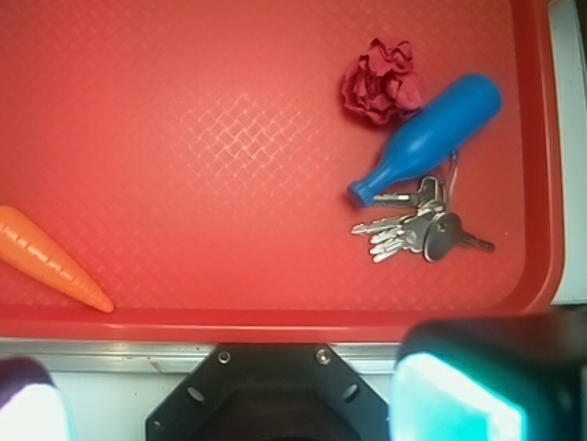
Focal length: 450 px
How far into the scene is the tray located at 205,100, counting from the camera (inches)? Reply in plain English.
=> The tray located at 205,100 lies at roughly 11.4 in from the camera.
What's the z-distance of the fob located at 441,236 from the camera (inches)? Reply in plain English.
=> From where the picture was taken, the fob located at 441,236 is about 12.0 in away.
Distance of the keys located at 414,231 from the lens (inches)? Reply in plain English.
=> In camera coordinates, the keys located at 414,231 have a depth of 11.9 in.
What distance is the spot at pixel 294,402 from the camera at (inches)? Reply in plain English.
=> The spot at pixel 294,402 appears at a camera distance of 9.9 in.
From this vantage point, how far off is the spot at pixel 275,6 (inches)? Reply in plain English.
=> In this image, the depth of the spot at pixel 275,6 is roughly 11.9 in.
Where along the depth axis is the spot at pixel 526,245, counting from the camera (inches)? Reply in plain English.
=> The camera is separated from the spot at pixel 526,245 by 12.5 in.
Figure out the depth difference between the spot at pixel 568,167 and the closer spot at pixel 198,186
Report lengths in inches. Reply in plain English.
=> Behind the spot at pixel 198,186, at a greater camera distance, sits the spot at pixel 568,167, by 1.7 in.
